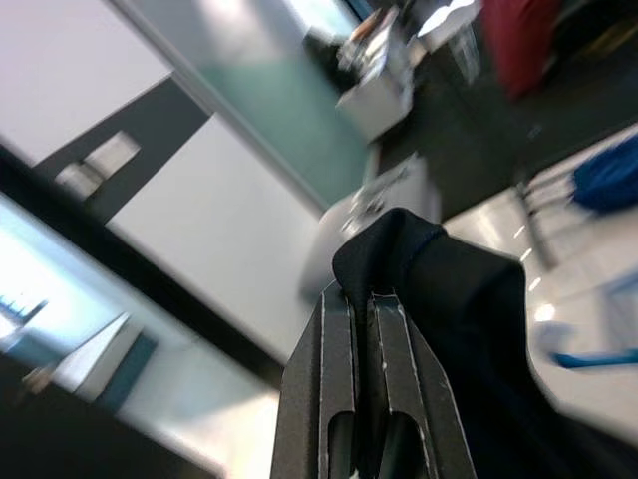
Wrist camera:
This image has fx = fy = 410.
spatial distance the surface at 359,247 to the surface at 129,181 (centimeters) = 109.5
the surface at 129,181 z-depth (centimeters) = 106.4
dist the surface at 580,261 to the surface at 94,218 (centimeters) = 121.9
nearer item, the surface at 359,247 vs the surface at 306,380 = surface at 306,380
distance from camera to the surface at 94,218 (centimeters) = 95.5
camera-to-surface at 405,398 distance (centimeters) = 6.7
